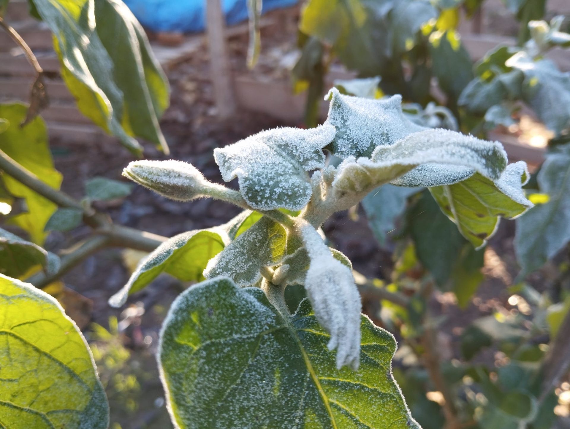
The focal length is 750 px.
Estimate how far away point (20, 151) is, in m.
0.396
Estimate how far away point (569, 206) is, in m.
0.385
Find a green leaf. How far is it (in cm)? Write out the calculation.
Position in the image: (270, 367)
Edge pixels: (161, 339), (402, 399)
Span in pixels = √((402 - 161)² + (399 - 339)²) = 248 px
True span ≈ 6.9 cm
Depth = focal length × true span / span in pixels = 750 × 6.9 / 248 = 20.9 cm
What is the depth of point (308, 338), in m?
0.220
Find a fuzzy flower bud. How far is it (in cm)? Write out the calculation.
Position in the image: (333, 299)
Edge pixels: (310, 225), (354, 370)
Span in pixels = √((354 - 310)² + (370 - 225)²) = 152 px
True span ≈ 3.8 cm
Depth = focal length × true span / span in pixels = 750 × 3.8 / 152 = 18.8 cm
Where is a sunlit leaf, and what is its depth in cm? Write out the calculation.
Position in the image: (175, 261)
Edge pixels: (109, 300), (225, 233)
Span in pixels = √((225 - 109)² + (300 - 233)²) = 134 px
True span ≈ 4.6 cm
Depth = focal length × true span / span in pixels = 750 × 4.6 / 134 = 25.7 cm
